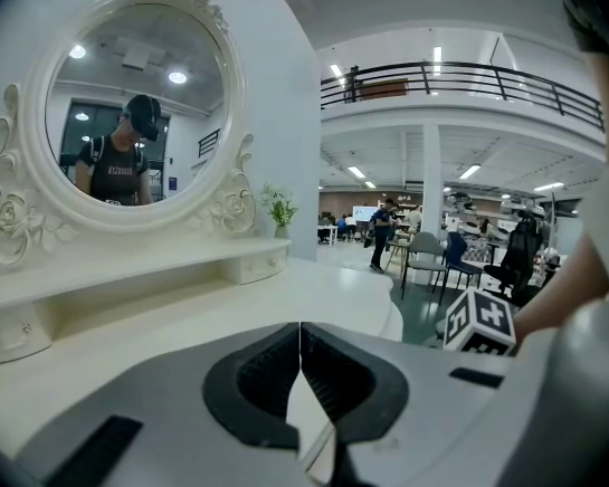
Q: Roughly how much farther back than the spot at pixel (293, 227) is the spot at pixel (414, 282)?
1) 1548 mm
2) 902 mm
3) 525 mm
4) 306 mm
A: 1
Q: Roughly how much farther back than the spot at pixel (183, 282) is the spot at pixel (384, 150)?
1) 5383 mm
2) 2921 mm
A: 2
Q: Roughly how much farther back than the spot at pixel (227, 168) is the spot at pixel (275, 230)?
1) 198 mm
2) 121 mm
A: 1
